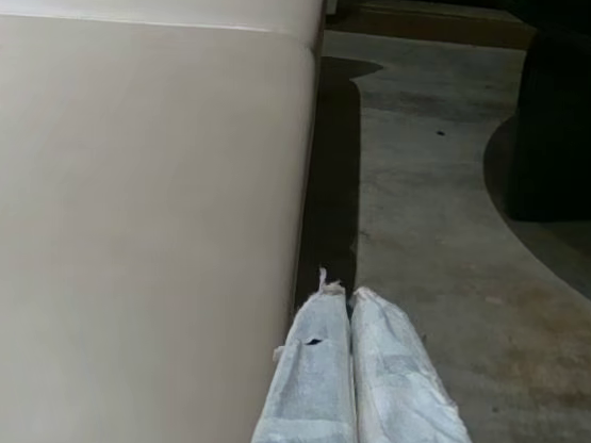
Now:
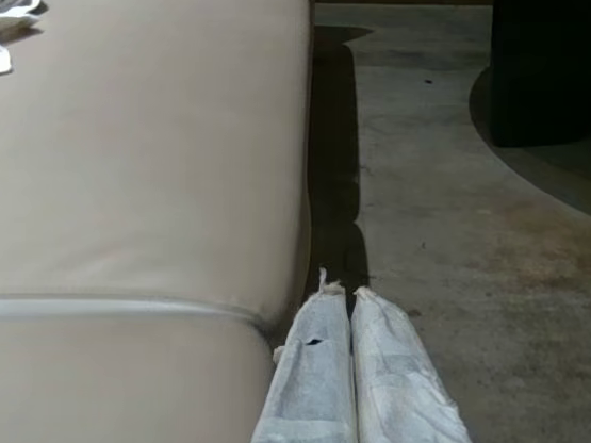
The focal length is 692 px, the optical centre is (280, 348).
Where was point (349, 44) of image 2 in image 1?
[357, 81]
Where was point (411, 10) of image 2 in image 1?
[426, 47]
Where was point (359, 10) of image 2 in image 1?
[370, 42]
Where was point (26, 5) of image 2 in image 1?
out of view
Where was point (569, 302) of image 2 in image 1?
[587, 426]
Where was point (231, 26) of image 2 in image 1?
[217, 95]
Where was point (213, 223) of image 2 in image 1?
[153, 432]
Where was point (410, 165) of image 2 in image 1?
[415, 234]
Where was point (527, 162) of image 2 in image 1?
[545, 241]
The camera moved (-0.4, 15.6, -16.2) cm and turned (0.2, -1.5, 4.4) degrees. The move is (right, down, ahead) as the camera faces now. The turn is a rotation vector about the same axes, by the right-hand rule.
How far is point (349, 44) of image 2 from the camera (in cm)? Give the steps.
Match in image 1: (357, 81)
Lens distortion: small
With the camera's turn undone = (357, 81) rotated by (-0.2, 1.5, -4.4) degrees = (355, 77)
Parallax in y = 77 − 44 = 33 px
Pixels from centre = 77 − 348 = -271 px
Depth = (focal length × move down − pixels from centre × move ahead) ÷ parallax = (692 × 15.6 − (-271) × (-16.2)) ÷ 33 = (10795.2 − 4390.2) ÷ 33 = 6405 ÷ 33 = 194.1 cm
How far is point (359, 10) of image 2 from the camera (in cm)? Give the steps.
Match in image 1: (370, 42)
Lens distortion: small
With the camera's turn undone = (370, 42) rotated by (-0.2, 1.5, -4.4) degrees = (365, 37)
Parallax in y = 37 − 10 = 27 px
Pixels from centre = 37 − 348 = -311 px
Depth = (focal length × move down − pixels from centre × move ahead) ÷ parallax = (692 × 15.6 − (-311) × (-16.2)) ÷ 27 = (10795.2 − 5038.2) ÷ 27 = 5757 ÷ 27 = 213.2 cm
